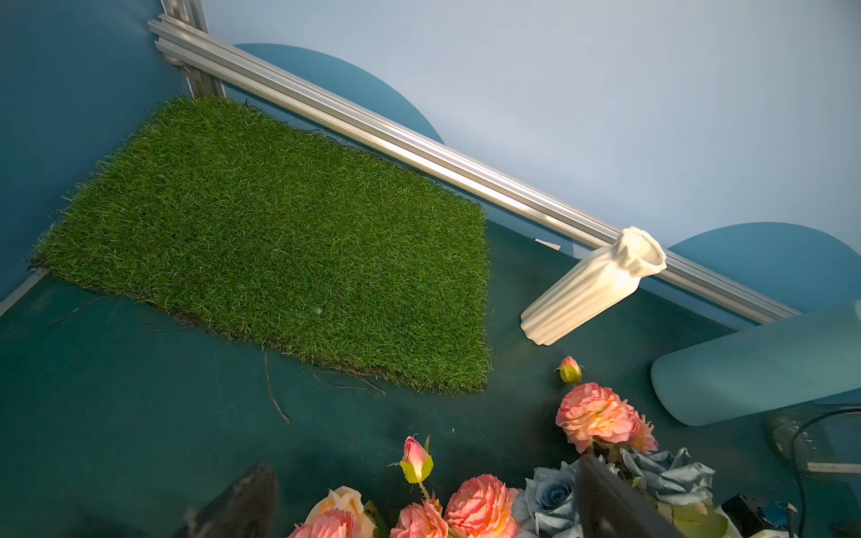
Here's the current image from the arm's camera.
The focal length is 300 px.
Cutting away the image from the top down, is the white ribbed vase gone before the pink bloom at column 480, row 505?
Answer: yes
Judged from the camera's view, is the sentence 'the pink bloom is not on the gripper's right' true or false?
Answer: false
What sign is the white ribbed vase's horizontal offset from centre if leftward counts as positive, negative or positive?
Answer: negative
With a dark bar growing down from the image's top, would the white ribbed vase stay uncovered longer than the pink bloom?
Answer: no
